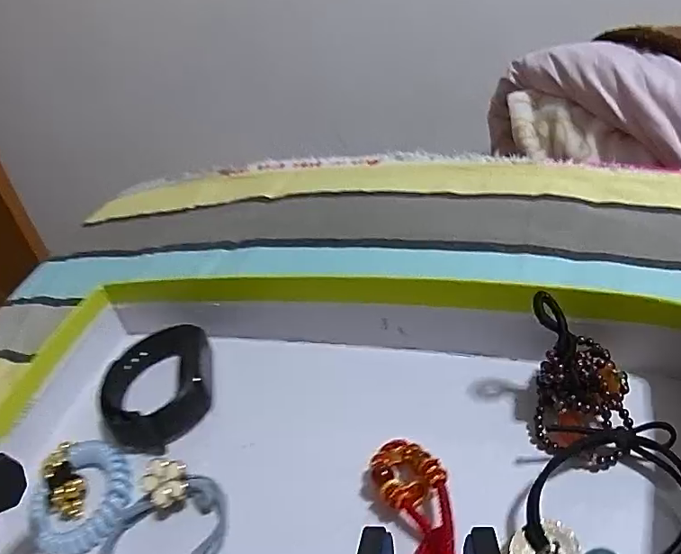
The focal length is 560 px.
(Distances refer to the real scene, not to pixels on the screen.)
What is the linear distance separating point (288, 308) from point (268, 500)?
84 millimetres

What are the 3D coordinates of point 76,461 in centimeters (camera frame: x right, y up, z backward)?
(-11.8, -7.2, -21.2)

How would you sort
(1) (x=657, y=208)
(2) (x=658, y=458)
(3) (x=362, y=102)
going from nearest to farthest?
(2) (x=658, y=458) < (1) (x=657, y=208) < (3) (x=362, y=102)

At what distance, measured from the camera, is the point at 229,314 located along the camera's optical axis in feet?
0.821

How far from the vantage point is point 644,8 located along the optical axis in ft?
3.717

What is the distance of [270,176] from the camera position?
40.5cm

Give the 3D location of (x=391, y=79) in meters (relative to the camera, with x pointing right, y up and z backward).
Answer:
(0.103, 0.461, -1.227)

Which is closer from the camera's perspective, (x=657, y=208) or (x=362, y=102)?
(x=657, y=208)

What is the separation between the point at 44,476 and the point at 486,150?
129.3cm

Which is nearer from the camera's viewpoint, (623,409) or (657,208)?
(623,409)

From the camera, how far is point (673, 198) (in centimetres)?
26.7

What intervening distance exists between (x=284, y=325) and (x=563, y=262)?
13.0 cm

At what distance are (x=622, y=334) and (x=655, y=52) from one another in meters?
0.468

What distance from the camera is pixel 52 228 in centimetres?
133.8

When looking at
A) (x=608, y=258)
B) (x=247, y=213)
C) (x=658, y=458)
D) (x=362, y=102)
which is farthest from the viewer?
(x=362, y=102)

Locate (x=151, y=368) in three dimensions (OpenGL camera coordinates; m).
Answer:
(-0.093, -0.041, -0.257)

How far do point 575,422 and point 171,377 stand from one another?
177mm

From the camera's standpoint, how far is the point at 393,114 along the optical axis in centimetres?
127.4

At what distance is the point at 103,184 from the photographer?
1.294 meters

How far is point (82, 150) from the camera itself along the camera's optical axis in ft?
4.060

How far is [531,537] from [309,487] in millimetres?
78

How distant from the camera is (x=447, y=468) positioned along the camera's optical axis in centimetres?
17.0

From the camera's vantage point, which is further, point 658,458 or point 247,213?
point 247,213
